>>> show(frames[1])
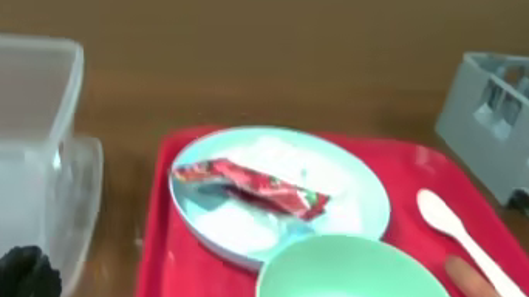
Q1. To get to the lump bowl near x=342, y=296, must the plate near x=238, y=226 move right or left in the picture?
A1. right

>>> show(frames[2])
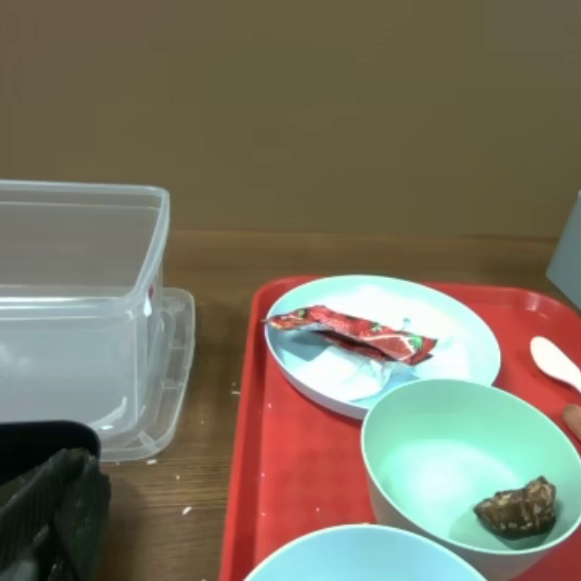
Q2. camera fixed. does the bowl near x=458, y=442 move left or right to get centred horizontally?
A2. left

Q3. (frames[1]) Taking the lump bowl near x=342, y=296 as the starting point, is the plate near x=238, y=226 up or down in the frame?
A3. up

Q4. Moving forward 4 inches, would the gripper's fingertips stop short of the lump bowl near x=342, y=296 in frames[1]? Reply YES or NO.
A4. YES

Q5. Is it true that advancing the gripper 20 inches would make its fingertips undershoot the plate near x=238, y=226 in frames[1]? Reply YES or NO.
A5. NO

